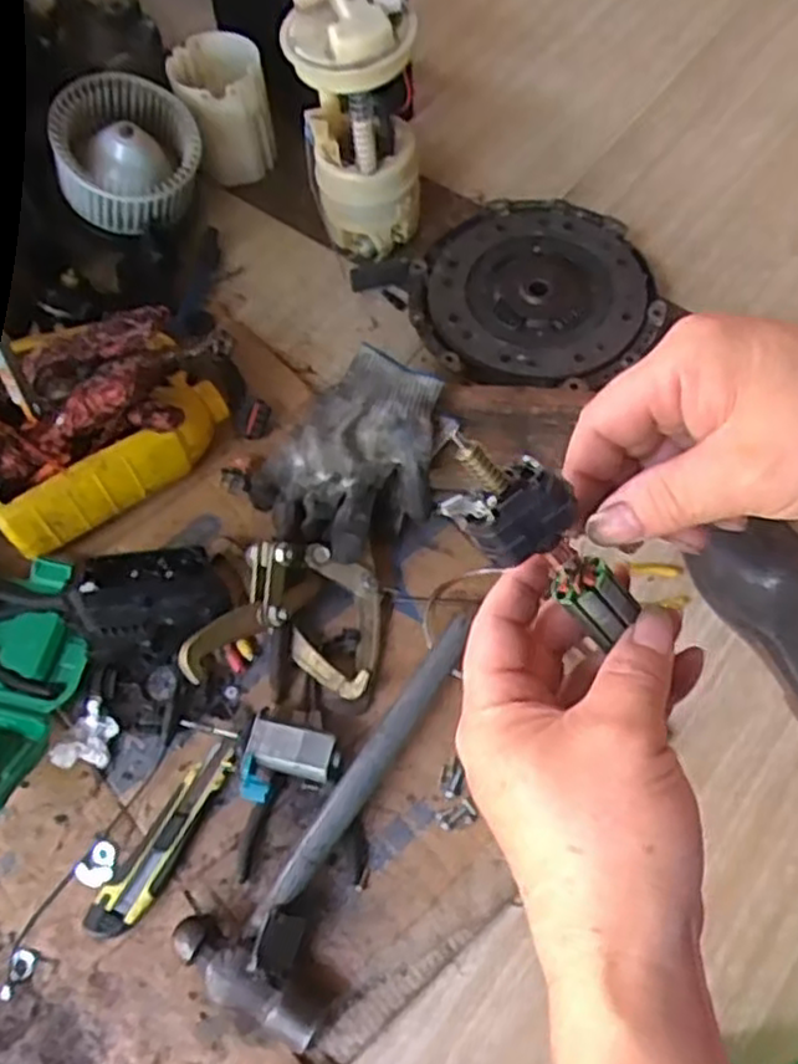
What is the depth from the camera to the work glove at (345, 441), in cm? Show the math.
Opposite edges: (438, 378), (298, 543)
True span across the view ≈ 19.0 cm
Span in pixels = √((438 − 298)² + (543 − 378)²) = 216 px
Focal length ≈ 830 px
Depth = focal length × true span / span in pixels = 830 × 19.0 / 216 = 73.0 cm
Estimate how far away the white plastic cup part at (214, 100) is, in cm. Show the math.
Opposite edges: (206, 31), (237, 186)
True span across the view ≈ 18.0 cm
Span in pixels = √((237 − 206)² + (186 − 31)²) = 158 px
Depth = focal length × true span / span in pixels = 830 × 18.0 / 158 = 94.6 cm
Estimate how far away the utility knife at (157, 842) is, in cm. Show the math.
Opposite edges: (235, 744), (91, 935)
True span across the view ≈ 18.5 cm
Span in pixels = √((235 − 91)² + (935 − 744)²) = 239 px
Depth = focal length × true span / span in pixels = 830 × 18.5 / 239 = 64.2 cm
